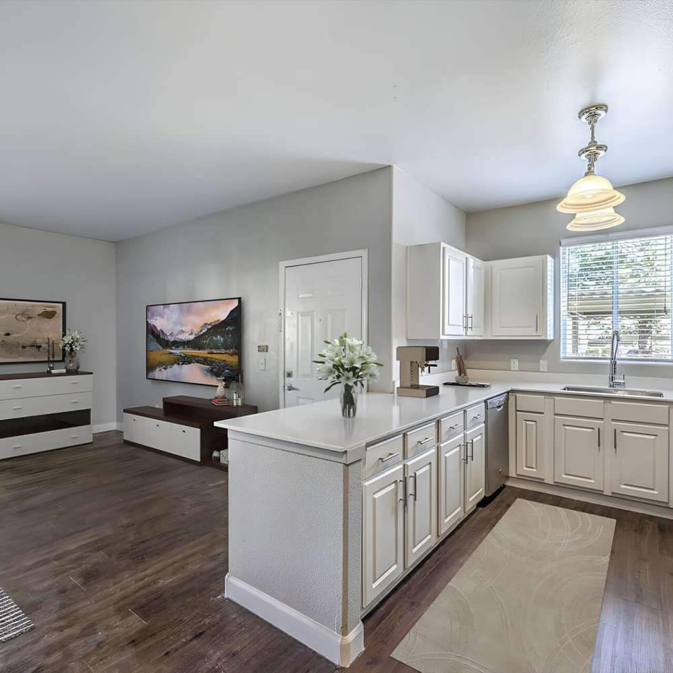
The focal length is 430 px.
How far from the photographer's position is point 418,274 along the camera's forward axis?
11.6 ft

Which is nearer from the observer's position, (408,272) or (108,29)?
(108,29)

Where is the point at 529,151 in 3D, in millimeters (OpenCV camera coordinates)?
(1393, -1339, 3104)

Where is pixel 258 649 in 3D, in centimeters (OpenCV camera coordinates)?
(-34, 135, 185)

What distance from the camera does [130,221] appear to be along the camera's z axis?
16.4 ft

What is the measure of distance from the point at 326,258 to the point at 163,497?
95.9 inches

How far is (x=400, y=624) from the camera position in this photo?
6.56 feet

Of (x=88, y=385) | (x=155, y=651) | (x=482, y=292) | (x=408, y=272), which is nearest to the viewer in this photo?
(x=155, y=651)

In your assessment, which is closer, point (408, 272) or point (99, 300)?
point (408, 272)

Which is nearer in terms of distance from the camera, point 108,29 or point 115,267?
point 108,29

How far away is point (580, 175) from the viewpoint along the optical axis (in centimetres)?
356

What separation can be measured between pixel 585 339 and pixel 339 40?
342 centimetres

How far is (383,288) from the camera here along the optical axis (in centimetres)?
343

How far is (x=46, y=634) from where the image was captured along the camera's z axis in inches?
76.8

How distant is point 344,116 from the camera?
8.65 ft

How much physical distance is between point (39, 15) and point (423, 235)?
2897mm

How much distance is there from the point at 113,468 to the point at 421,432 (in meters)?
3.46

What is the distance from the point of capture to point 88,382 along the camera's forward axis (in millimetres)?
5336

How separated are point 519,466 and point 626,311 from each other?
5.54 feet

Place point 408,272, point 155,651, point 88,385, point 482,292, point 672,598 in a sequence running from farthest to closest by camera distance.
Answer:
point 88,385 → point 482,292 → point 408,272 → point 672,598 → point 155,651

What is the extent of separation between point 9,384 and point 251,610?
4157 mm

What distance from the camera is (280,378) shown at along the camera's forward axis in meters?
4.11

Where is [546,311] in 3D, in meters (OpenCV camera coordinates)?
(1.96, -0.23, 4.02)
